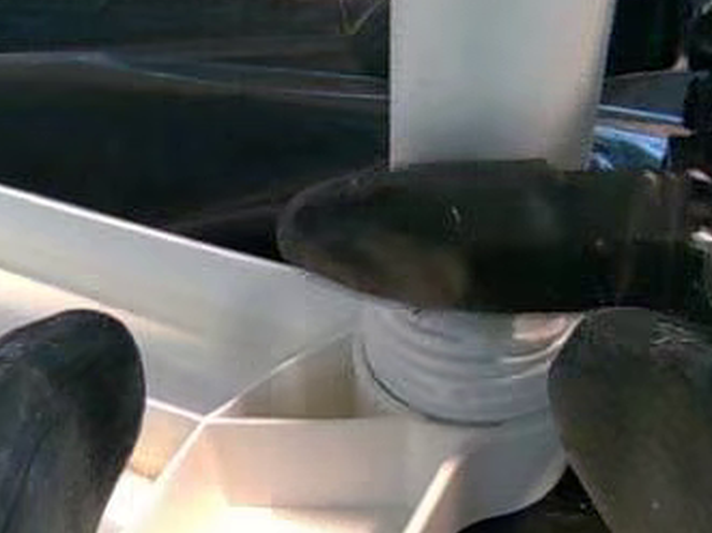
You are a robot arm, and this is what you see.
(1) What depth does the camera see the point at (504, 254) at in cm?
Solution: 14.3 cm
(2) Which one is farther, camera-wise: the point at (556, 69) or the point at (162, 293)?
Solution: the point at (162, 293)
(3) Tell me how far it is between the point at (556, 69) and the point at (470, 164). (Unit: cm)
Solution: 2.0 cm
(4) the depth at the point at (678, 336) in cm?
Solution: 8.5 cm
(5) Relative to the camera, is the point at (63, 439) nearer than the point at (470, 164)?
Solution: yes
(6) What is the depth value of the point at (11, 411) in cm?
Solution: 7.0 cm
